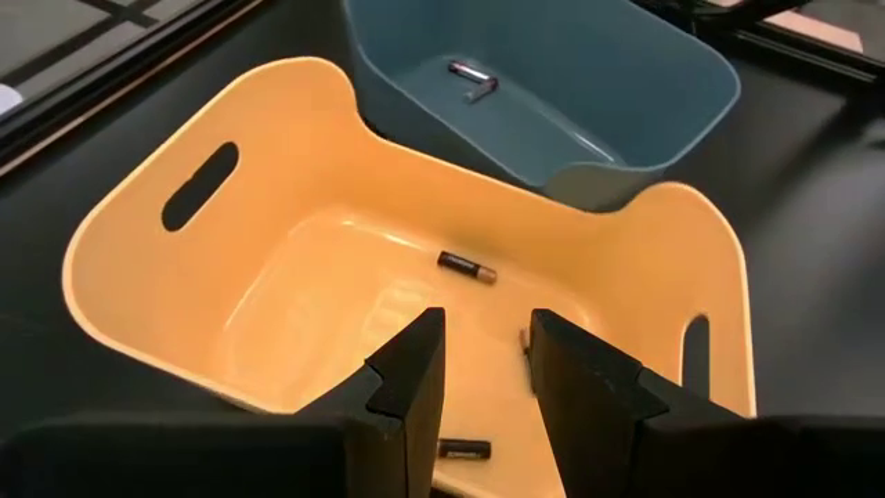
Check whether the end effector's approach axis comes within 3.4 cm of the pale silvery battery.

No

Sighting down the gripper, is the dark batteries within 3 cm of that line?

No

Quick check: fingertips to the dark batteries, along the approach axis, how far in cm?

21.3 cm

